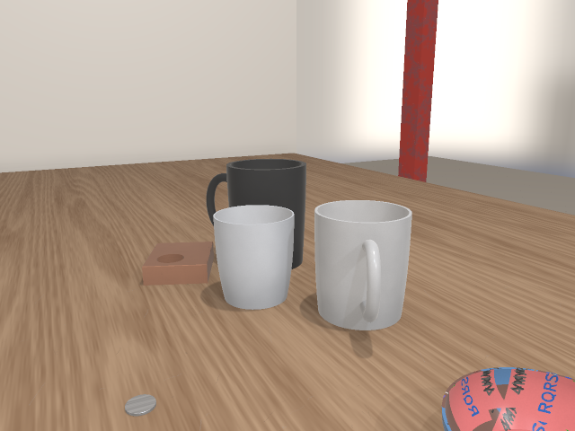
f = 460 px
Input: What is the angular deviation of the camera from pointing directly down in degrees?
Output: 76
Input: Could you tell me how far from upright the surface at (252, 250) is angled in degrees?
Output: 2
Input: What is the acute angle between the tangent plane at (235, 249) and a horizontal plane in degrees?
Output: 88
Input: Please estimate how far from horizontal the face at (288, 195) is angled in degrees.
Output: 89
